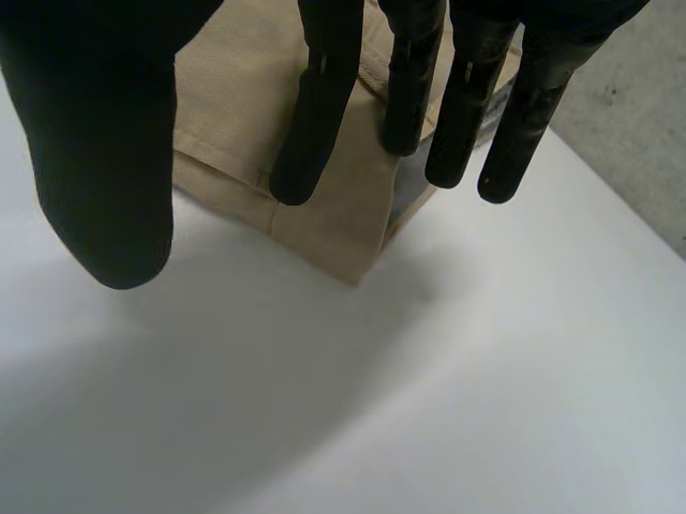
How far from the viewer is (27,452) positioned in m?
0.088

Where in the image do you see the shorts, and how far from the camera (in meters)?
[241, 96], 0.160 meters

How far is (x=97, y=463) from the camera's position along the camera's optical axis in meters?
0.093

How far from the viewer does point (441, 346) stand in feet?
0.572

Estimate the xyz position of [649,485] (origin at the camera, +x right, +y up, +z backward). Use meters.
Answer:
(0.141, -0.106, -0.190)

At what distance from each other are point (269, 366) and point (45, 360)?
0.058 meters

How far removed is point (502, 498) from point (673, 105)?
21.15 inches

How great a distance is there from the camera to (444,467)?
0.456 feet

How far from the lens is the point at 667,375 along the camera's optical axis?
10.70 inches

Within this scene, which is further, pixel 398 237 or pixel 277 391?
pixel 398 237

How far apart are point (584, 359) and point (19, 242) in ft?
0.837

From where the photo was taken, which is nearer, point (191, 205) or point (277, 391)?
point (277, 391)

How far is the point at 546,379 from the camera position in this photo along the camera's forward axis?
0.198m

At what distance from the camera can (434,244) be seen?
0.220m

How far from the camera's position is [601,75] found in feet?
1.715

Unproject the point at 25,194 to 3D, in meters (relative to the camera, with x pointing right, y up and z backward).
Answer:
(-0.091, 0.017, -0.122)

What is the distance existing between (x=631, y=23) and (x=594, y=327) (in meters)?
0.439

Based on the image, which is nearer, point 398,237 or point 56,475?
point 56,475
